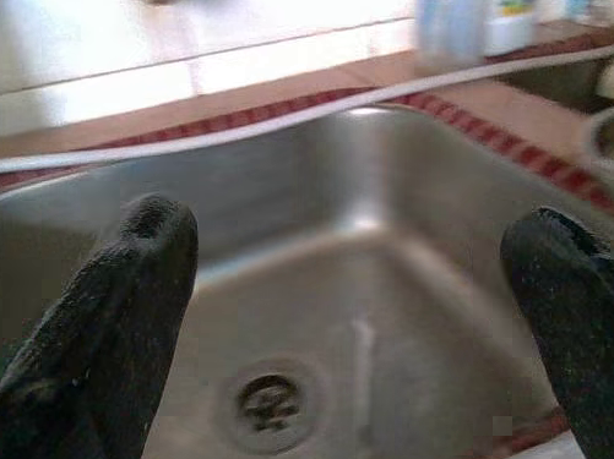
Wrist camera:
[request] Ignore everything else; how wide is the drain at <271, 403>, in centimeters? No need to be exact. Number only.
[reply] 7
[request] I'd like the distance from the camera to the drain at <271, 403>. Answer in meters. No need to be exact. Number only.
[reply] 0.36
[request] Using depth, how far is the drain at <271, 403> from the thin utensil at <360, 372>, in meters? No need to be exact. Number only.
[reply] 0.07
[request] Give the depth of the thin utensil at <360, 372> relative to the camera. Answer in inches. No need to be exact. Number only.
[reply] 15
